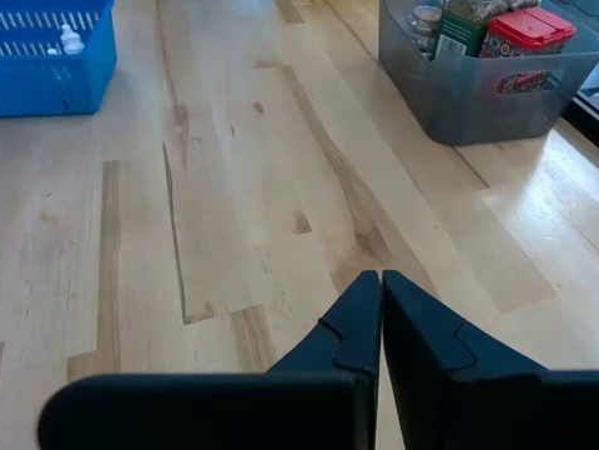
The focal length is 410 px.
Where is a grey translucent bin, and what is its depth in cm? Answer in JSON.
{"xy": [467, 114], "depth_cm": 32.3}
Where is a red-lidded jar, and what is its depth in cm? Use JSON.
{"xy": [528, 31], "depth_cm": 31.3}
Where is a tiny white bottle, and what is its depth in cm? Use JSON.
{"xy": [70, 38], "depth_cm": 33.9}
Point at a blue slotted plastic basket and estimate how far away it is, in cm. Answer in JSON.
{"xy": [15, 81], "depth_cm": 30.4}
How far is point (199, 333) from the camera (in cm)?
22.2
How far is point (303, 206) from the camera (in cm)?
29.0
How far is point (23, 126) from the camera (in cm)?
32.6
